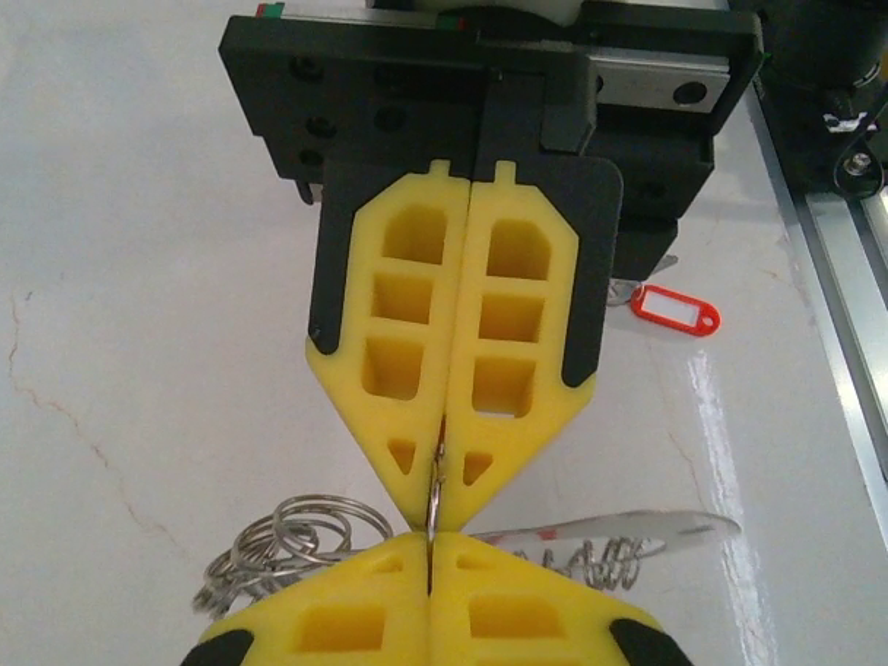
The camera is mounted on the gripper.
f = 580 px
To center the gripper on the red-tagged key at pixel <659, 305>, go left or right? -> right
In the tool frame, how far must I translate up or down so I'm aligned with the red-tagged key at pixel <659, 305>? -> down: 0.045 m
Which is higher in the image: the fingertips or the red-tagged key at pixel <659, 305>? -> the red-tagged key at pixel <659, 305>
